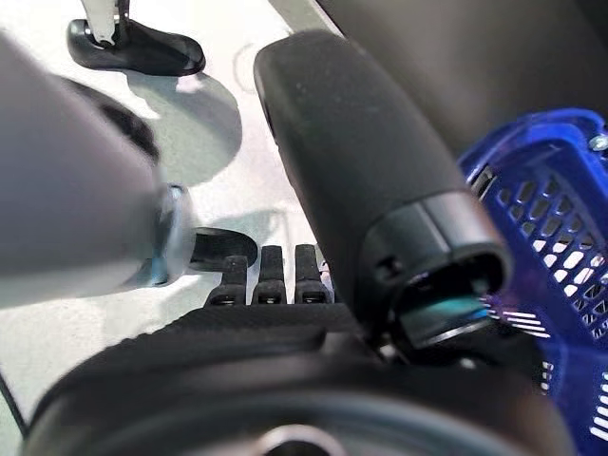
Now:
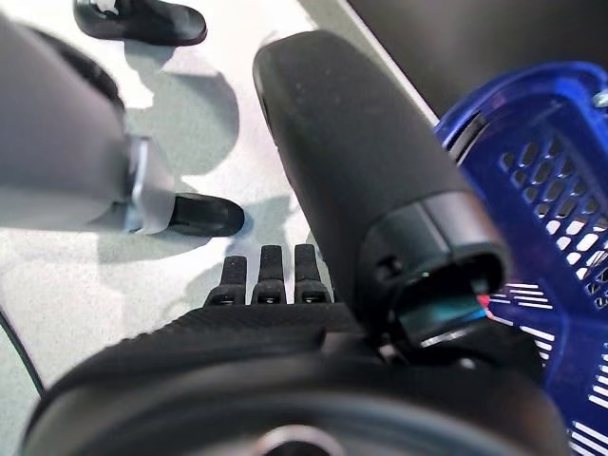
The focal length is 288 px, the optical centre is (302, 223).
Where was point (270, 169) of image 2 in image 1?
[268, 198]
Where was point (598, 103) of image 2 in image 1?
[596, 146]
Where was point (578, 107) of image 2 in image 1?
[576, 151]
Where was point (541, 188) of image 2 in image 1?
[539, 223]
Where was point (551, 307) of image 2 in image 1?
[548, 336]
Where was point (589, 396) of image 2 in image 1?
[590, 428]
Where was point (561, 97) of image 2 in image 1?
[561, 142]
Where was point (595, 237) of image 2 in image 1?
[591, 271]
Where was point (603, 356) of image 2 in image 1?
[602, 386]
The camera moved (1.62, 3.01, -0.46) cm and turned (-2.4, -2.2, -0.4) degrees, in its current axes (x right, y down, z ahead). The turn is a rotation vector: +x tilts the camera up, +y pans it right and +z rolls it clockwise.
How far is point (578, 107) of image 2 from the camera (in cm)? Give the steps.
Match in image 1: (576, 151)
Lens distortion: small
Corrected for the turn = (576, 151) rotated by (2.4, 2.2, 0.4) degrees = (602, 137)
Parallax in y = 137 - 107 = 30 px
Pixels from centre = 137 - 223 = -86 px
Depth = (focal length * move down - pixels from centre * move ahead) / parallax = (288 * 3.01 - (-86) * (-0.46)) / 30 = (866.88 - 39.56) / 30 = 827.32 / 30 = 27.6 cm
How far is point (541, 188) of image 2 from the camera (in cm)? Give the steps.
Match in image 1: (539, 223)
Lens distortion: small
Corrected for the turn = (539, 223) rotated by (2.4, 2.2, 0.4) degrees = (558, 212)
Parallax in y = 212 - 188 = 24 px
Pixels from centre = 212 - 223 = -11 px
Depth = (focal length * move down - pixels from centre * move ahead) / parallax = (288 * 3.01 - (-11) * (-0.46)) / 24 = (866.88 - 5.06) / 24 = 861.82 / 24 = 35.9 cm
